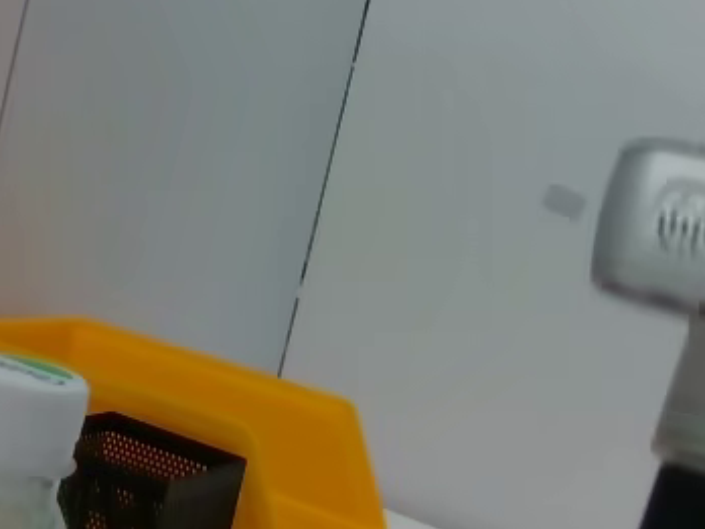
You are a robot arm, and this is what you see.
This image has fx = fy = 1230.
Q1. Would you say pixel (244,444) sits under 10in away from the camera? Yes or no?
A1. No

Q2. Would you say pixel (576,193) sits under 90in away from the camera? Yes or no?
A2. Yes

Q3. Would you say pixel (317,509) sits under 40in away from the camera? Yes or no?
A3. Yes

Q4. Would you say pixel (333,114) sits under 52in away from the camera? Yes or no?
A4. Yes

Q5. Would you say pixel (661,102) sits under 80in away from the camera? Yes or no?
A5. Yes

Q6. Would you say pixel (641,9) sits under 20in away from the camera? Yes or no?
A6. No

